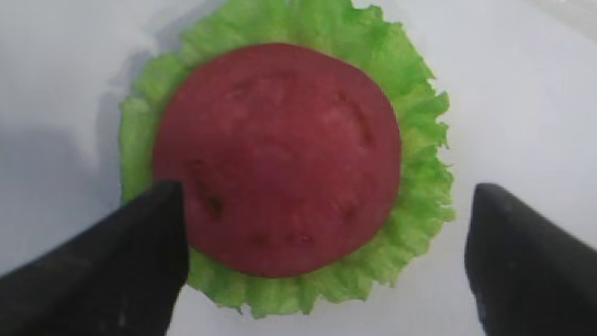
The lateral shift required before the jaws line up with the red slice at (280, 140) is 1.5 centimeters left.
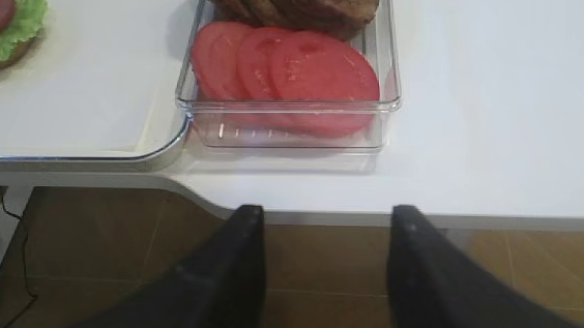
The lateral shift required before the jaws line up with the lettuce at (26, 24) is 21.7 centimeters left.
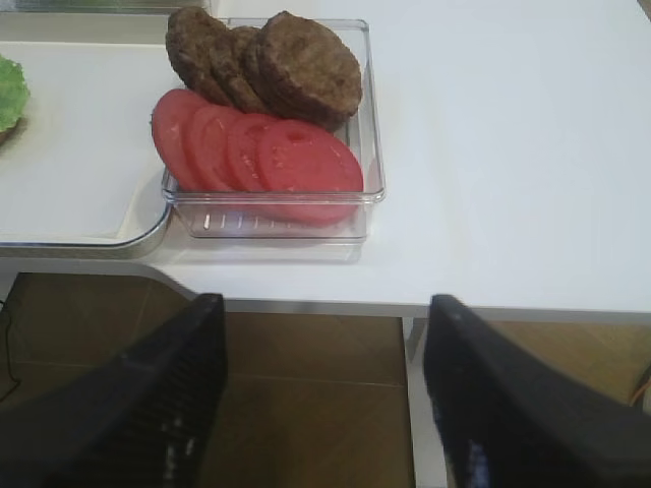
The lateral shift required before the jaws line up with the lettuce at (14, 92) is 23.2 centimeters left.
